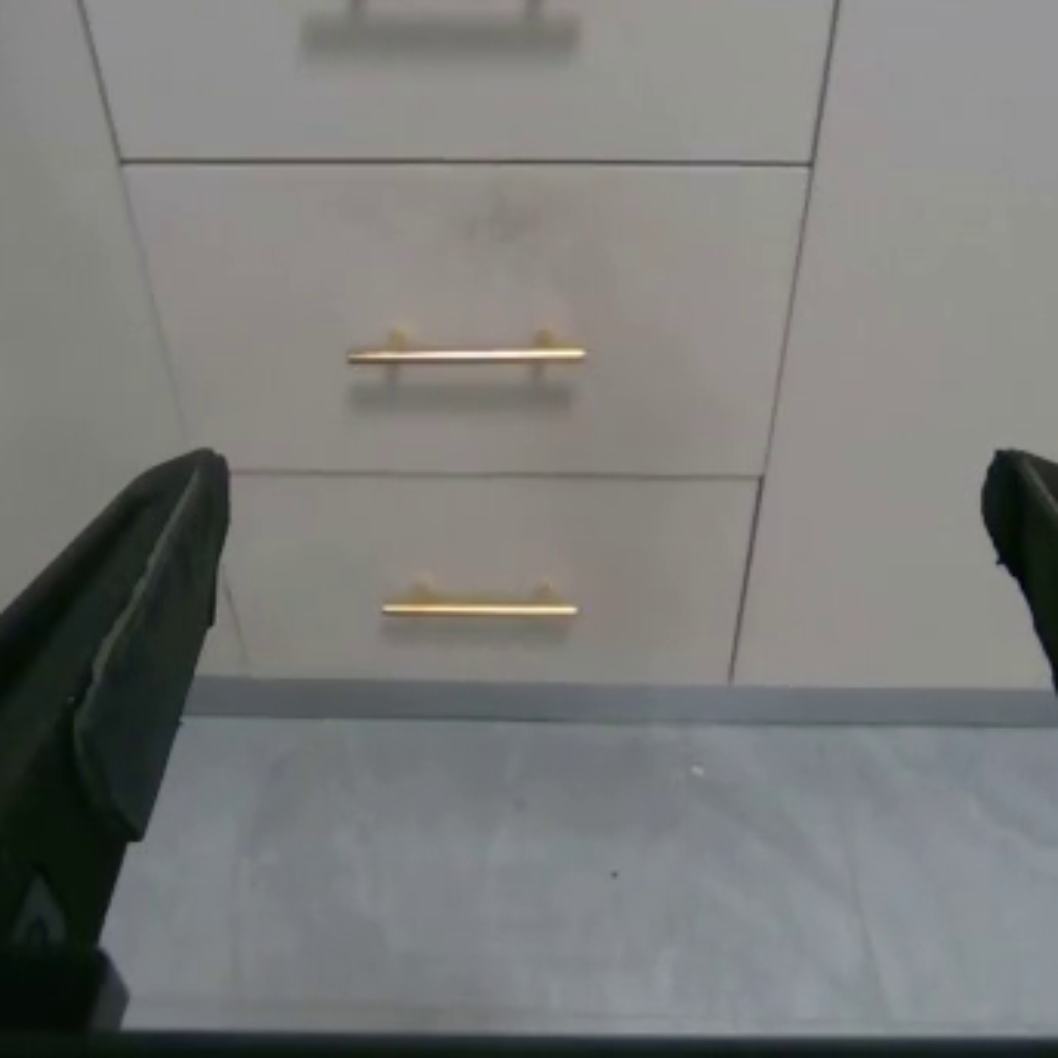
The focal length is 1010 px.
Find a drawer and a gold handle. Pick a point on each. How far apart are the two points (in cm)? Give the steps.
Drawer: pixel (649, 57), depth ≈ 51.8 cm
Gold handle: pixel (424, 606), depth ≈ 73.9 cm
Gap in the image plane ≈ 33.7 cm
Depth gap = 73.9 - 51.8 = 22.1 cm
Straight-line distance = sqrt(gap in the image plane^2 + depth gap^2) = sqrt(33.7^2 + 22.1^2) = 40.3 cm
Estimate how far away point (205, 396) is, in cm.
66.1
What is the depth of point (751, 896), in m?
0.77
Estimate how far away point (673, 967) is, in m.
0.73
